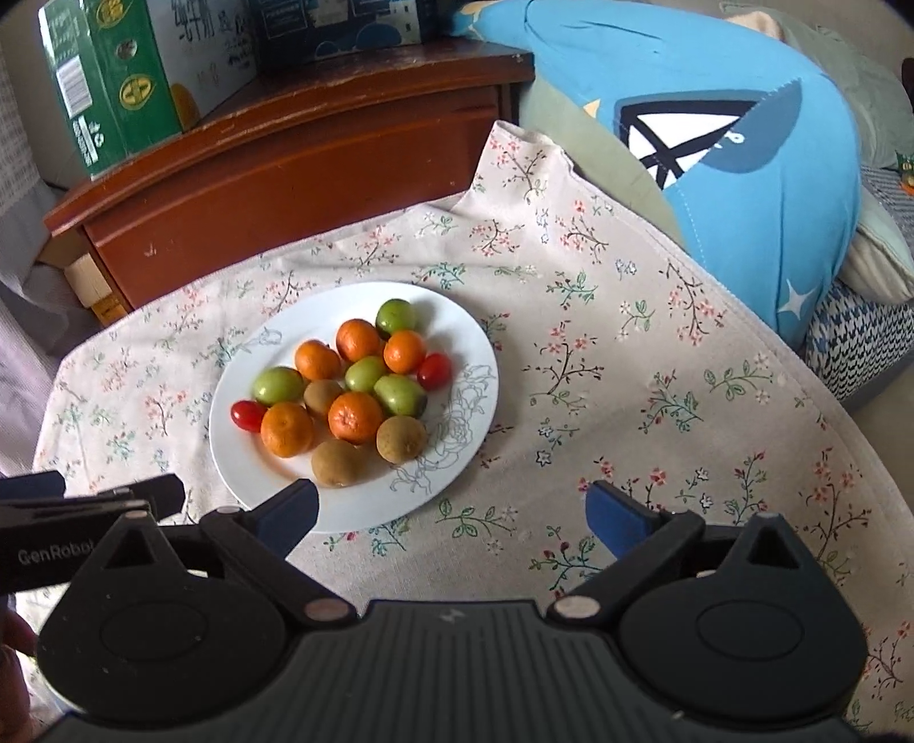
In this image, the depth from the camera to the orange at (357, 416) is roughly 24 centimeters.
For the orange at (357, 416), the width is 3 centimeters.
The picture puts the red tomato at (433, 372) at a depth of 27 centimeters.
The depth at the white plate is 26 centimeters.
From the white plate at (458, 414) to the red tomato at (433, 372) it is 3 centimeters.
